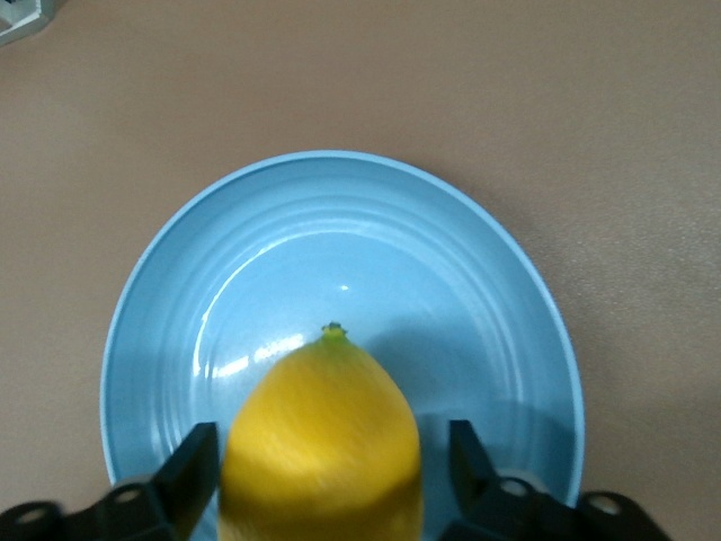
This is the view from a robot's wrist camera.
Measured in the wrist cam image, the blue plate at (338, 247)'s vertical distance from the end effector's aim line is seven centimetres up.
Straight-line range from the fingertips to the lemon at (320, 441): five centimetres.
The axial distance from the jaws to the blue plate at (338, 247) is three centimetres.
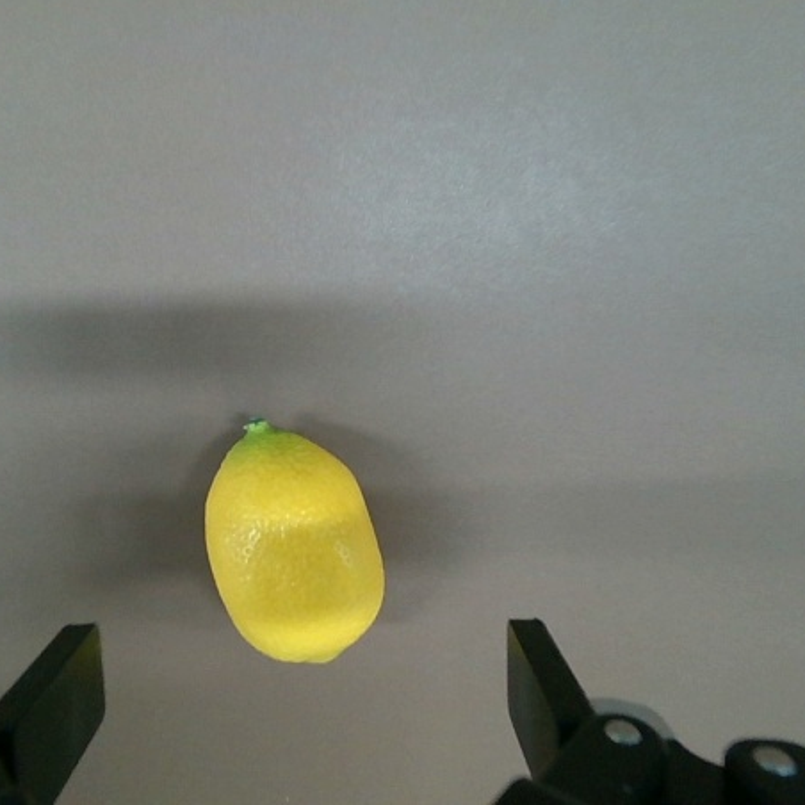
Straight-line range from the fingertips to the lemon at (294, 545): seven centimetres.
